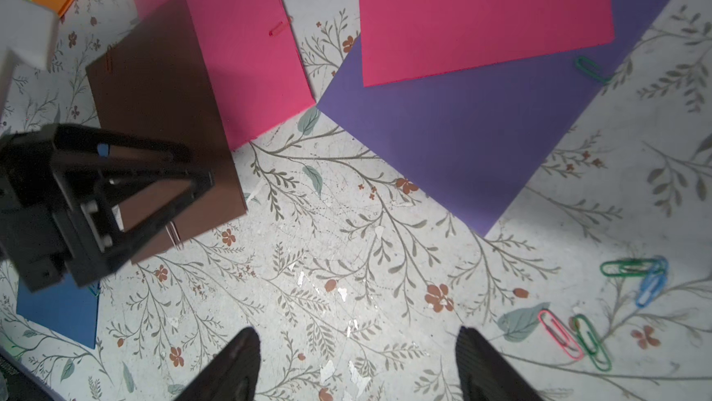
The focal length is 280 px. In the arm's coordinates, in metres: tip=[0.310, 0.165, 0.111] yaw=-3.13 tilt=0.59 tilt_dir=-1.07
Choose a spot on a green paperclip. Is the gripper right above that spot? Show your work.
Green paperclip: at (593, 347)
Where the gripper would land: (406, 273)
Error right in the image ≈ 0.108 m
Error up in the image ≈ -0.031 m
Image right, in the arm's axes = (cos(yaw), sin(yaw)) = (cos(-3.13), sin(-3.13)) = (-1.000, -0.012)
Image up, in the arm's axes = (-sin(yaw), cos(yaw)) = (0.012, -1.000)
Move = error right * image right + error up * image up = 0.108 * (-1.000, -0.012) + (-0.031) * (0.012, -1.000) = (-0.108, 0.030) m
Goal = tip + move = (0.310, 0.165) + (-0.108, 0.030) = (0.202, 0.195) m
Distance to move = sqrt((-0.108)^2 + 0.030^2) = 0.112 m
Lined up (within 0.02 m)? 0.112 >= 0.02, so no
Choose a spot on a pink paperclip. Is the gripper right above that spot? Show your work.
Pink paperclip: at (566, 342)
Where the gripper would land: (406, 273)
Error right in the image ≈ 0.094 m
Error up in the image ≈ -0.030 m
Image right, in the arm's axes = (cos(yaw), sin(yaw)) = (cos(-3.13), sin(-3.13)) = (-1.000, -0.012)
Image up, in the arm's axes = (-sin(yaw), cos(yaw)) = (0.012, -1.000)
Move = error right * image right + error up * image up = 0.094 * (-1.000, -0.012) + (-0.030) * (0.012, -1.000) = (-0.094, 0.029) m
Goal = tip + move = (0.310, 0.165) + (-0.094, 0.029) = (0.216, 0.194) m
Distance to move = sqrt((-0.094)^2 + 0.029^2) = 0.098 m
Lined up (within 0.02 m)? 0.098 >= 0.02, so no
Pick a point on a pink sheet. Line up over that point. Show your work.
Pink sheet: at (459, 7)
Where the gripper would land: (406, 273)
Error right in the image ≈ 0.036 m
Error up in the image ≈ 0.167 m
Image right, in the arm's axes = (cos(yaw), sin(yaw)) = (cos(-3.13), sin(-3.13)) = (-1.000, -0.012)
Image up, in the arm's axes = (-sin(yaw), cos(yaw)) = (0.012, -1.000)
Move = error right * image right + error up * image up = 0.036 * (-1.000, -0.012) + 0.167 * (0.012, -1.000) = (-0.034, -0.167) m
Goal = tip + move = (0.310, 0.165) + (-0.034, -0.167) = (0.276, -0.002) m
Distance to move = sqrt((-0.034)^2 + (-0.167)^2) = 0.170 m
Lined up before moving (within 0.02 m)? 0.170 >= 0.02, so no
